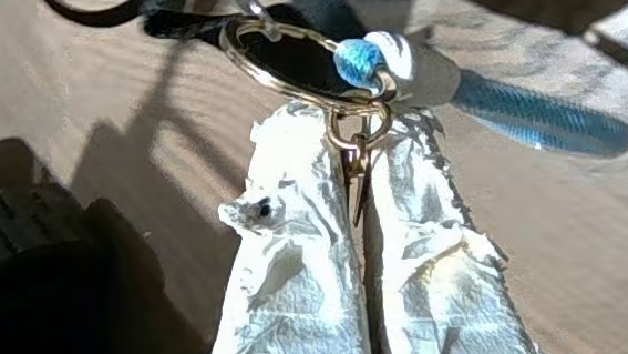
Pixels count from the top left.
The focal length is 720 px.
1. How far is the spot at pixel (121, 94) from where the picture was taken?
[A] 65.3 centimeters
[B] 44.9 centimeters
[B]
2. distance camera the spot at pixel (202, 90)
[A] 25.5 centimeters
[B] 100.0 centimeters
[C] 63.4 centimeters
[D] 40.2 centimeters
[D]
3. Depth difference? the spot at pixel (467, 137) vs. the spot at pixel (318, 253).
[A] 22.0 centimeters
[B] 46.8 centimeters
[A]
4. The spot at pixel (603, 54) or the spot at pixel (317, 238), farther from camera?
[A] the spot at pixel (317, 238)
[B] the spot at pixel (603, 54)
[B]
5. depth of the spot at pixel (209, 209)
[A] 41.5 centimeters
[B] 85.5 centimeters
[A]
